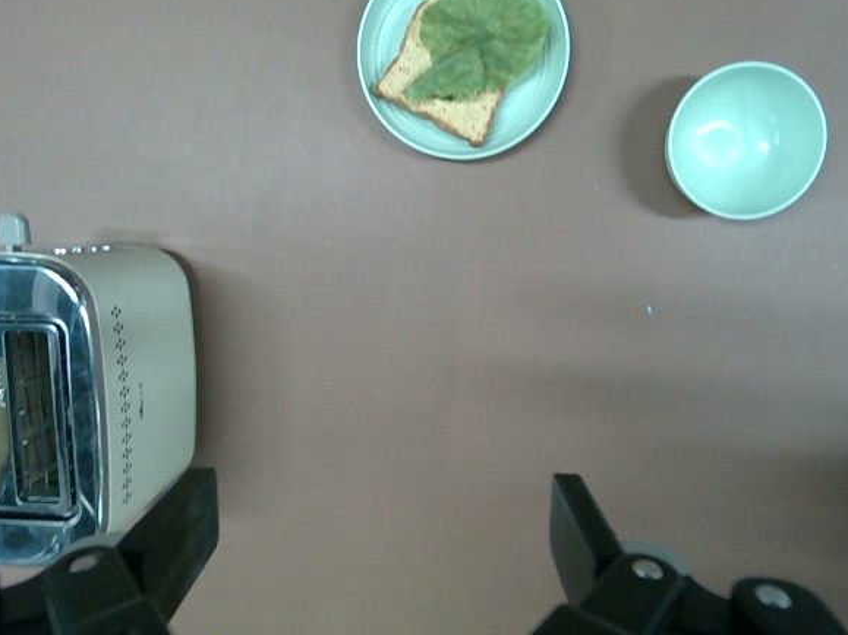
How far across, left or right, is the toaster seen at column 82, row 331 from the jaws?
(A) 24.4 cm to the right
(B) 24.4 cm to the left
B
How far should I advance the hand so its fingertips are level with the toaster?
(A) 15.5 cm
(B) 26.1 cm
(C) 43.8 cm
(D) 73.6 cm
B
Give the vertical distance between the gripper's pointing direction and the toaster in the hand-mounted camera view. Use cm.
0.8 cm up
